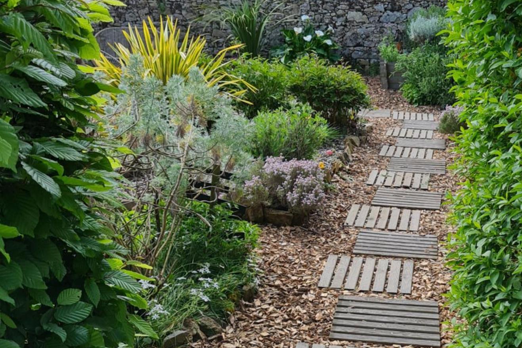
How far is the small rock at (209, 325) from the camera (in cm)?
326.8
